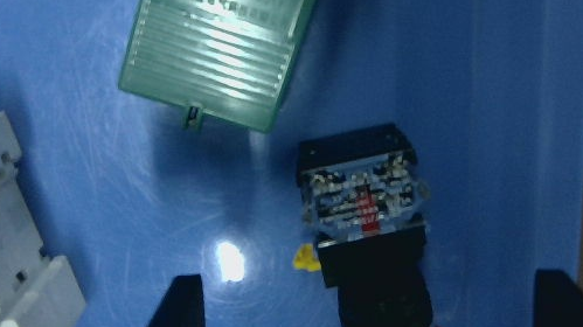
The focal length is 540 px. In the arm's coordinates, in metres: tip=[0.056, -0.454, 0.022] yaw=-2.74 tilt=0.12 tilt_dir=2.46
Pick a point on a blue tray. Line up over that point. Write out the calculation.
Blue tray: at (494, 41)
Where the gripper would land: (363, 284)
Offset right in the picture ≈ 0.045 m
Offset up in the picture ≈ 0.069 m
Picture right, in the arm's axes = (cos(yaw), sin(yaw)) = (cos(-2.74), sin(-2.74)) = (-0.920, -0.391)
Picture up, in the arm's axes = (-sin(yaw), cos(yaw)) = (0.391, -0.920)
Move = offset right * picture right + offset up * picture up = 0.045 * (-0.920, -0.391) + 0.069 * (0.391, -0.920) = (-0.014, -0.081) m
Target = tip + move = (0.056, -0.454) + (-0.014, -0.081) = (0.042, -0.535) m
Distance to move = sqrt((-0.014)^2 + (-0.081)^2) = 0.082 m
Already lined up (within 0.02 m)? 0.082 >= 0.02, so no
